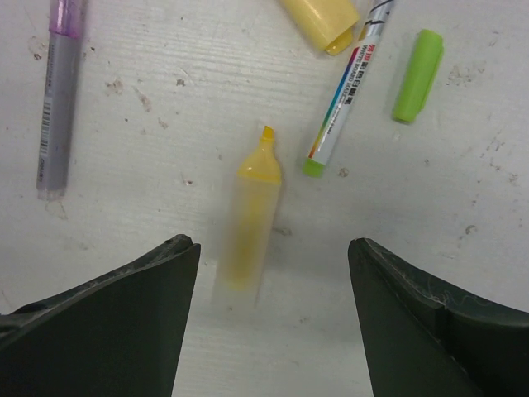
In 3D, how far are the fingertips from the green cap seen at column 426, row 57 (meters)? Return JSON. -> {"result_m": 0.113}
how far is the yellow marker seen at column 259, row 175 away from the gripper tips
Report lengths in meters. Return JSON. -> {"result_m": 0.041}
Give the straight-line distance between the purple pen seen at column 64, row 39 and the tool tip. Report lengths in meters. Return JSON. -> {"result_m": 0.134}
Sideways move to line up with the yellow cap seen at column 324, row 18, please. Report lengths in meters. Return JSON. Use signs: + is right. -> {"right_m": 0.023}
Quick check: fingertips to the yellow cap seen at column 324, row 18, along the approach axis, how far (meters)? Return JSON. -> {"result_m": 0.079}
